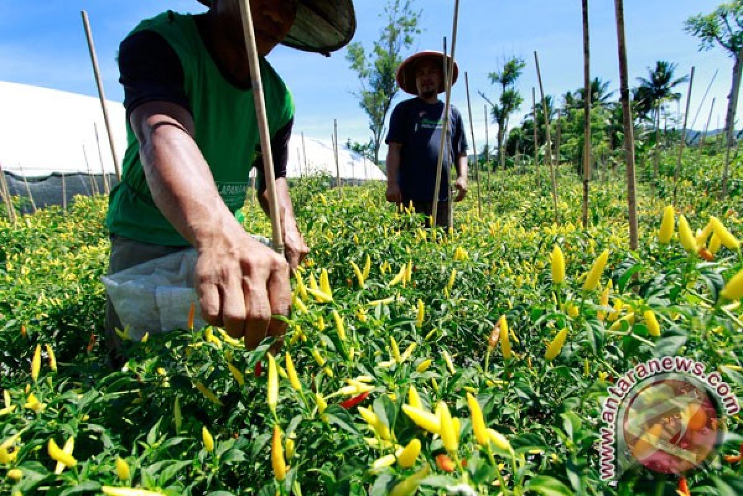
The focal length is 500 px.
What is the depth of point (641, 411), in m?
0.84
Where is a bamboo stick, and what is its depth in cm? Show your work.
Pixel: (547, 137)
Endpoints: (535, 51), (558, 222)
Span in the image = sqrt((558 - 535)^2 + (222 - 51)^2) = 173 px
Actual span ≈ 122.6 cm
Depth = focal length * actual span / span in the image = 500 * 122.6 / 173 = 354.3 cm
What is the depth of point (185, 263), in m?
1.31
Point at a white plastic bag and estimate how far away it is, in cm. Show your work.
Pixel: (157, 294)
Endpoints: (116, 312), (269, 245)
Span in the image = sqrt((269 - 116)^2 + (312 - 245)^2) = 167 px
Actual span ≈ 40.8 cm
Depth = focal length * actual span / span in the image = 500 * 40.8 / 167 = 122.2 cm
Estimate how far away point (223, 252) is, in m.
0.93
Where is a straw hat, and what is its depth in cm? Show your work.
Pixel: (410, 70)
Endpoints: (397, 77), (456, 62)
Span in the image = sqrt((456 - 397)^2 + (77 - 62)^2) = 61 px
Actual span ≈ 38.2 cm
Depth = focal length * actual span / span in the image = 500 * 38.2 / 61 = 313.1 cm
